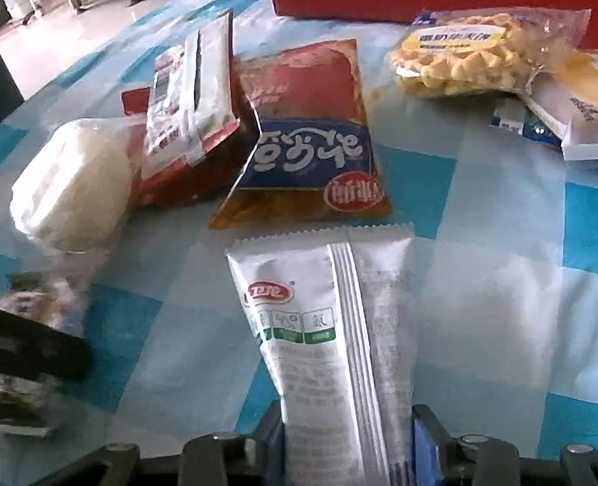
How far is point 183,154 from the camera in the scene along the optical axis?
0.751 feet

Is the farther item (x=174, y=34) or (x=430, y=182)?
(x=174, y=34)

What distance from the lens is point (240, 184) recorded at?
8.31 inches

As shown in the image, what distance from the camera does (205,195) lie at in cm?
24.0

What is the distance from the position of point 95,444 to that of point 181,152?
13.9cm

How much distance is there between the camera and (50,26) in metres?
1.724

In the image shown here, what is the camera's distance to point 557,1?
27.2 cm

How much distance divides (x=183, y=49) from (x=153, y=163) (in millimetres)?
97

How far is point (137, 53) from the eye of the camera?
0.396m

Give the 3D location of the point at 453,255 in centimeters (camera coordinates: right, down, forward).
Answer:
(6.4, 0.5, 19.5)

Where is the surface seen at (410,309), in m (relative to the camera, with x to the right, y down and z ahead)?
(0.034, 0.020, 0.142)

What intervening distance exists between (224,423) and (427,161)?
0.155m

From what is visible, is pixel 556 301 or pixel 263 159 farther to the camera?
pixel 263 159

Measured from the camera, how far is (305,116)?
0.720 feet

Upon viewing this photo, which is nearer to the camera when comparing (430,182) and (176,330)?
(176,330)

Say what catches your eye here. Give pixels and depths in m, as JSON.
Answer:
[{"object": "wafer pack", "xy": [23, 403], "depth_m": 0.158}, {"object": "long white snack pouch", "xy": [336, 358], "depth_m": 0.134}, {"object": "yellow biscuit pack", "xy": [473, 52], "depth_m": 0.221}]

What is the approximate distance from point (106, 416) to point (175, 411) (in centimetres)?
3.4

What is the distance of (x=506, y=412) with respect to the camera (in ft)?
0.490
